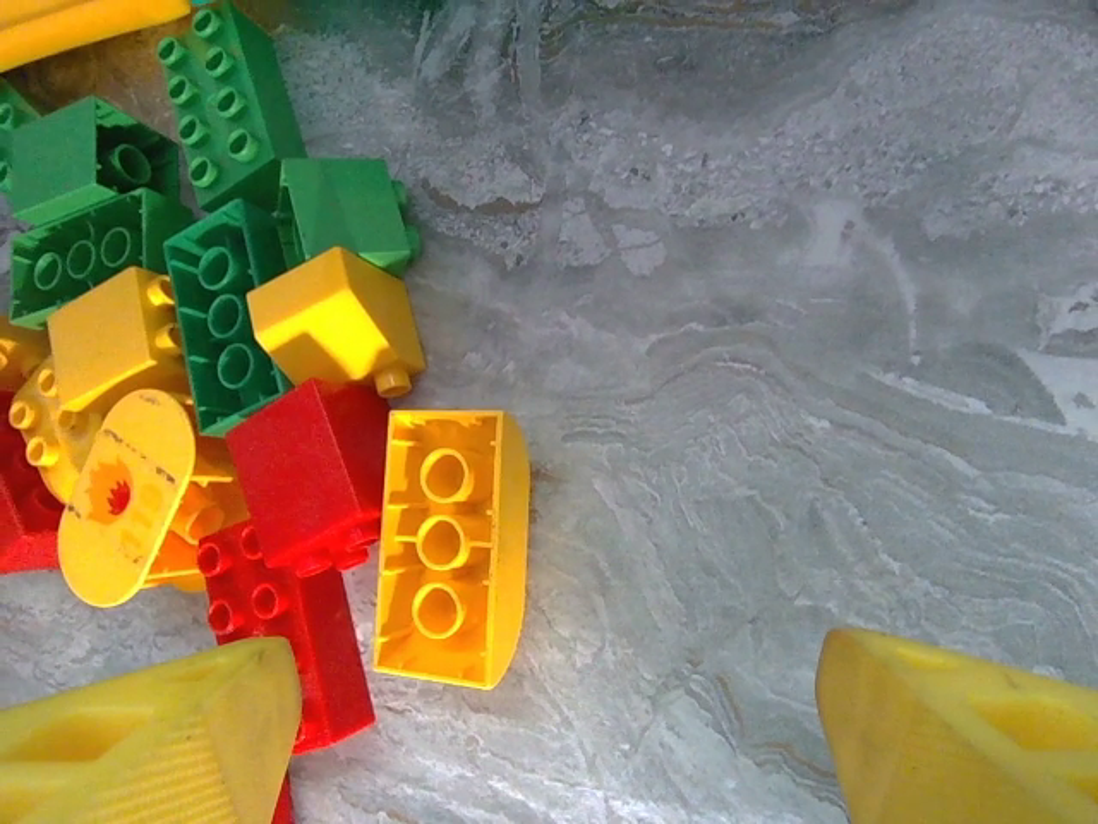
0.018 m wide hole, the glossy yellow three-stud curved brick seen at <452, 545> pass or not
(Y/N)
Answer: N.
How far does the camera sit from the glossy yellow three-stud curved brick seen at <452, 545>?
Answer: 16.4 cm.
